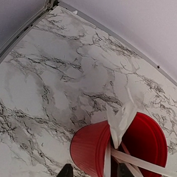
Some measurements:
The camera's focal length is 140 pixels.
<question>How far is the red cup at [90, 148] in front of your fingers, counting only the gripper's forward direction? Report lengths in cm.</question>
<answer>6.4 cm</answer>
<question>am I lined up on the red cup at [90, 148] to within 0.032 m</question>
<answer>no</answer>
